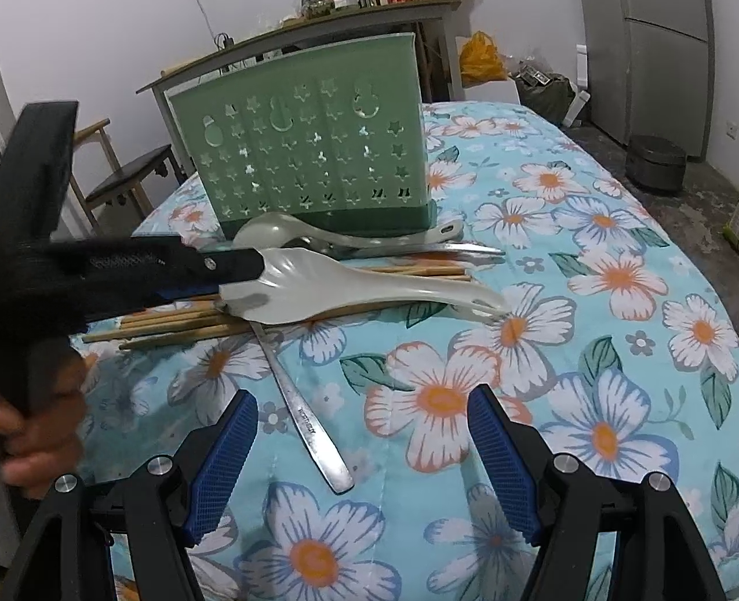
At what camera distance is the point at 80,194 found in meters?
1.107

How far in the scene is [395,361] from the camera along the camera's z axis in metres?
0.171

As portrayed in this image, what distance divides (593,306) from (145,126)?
7.063 feet

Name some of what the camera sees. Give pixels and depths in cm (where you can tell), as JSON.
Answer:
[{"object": "holder", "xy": [306, 153], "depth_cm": 22.9}, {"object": "rice paddle", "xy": [364, 292], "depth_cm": 19.7}, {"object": "grey fridge", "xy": [648, 20]}]

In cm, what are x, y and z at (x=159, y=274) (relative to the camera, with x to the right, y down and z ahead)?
(-8.6, -1.1, 12.8)

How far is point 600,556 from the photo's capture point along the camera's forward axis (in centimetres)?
8.4

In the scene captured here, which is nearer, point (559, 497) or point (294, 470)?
point (559, 497)

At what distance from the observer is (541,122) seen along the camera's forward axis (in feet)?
1.277

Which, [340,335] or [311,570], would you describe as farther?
[340,335]

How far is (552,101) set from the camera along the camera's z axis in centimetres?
158.2

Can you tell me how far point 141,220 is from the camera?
1605 mm

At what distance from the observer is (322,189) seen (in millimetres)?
247

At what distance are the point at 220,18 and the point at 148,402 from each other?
277.9 cm

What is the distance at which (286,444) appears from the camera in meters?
0.147

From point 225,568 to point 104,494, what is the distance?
7.9 cm

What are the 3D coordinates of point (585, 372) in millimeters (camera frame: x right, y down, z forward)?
(102, 33, 144)

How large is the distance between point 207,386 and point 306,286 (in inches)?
3.15

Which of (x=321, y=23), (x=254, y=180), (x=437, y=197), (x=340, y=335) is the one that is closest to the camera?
(x=340, y=335)
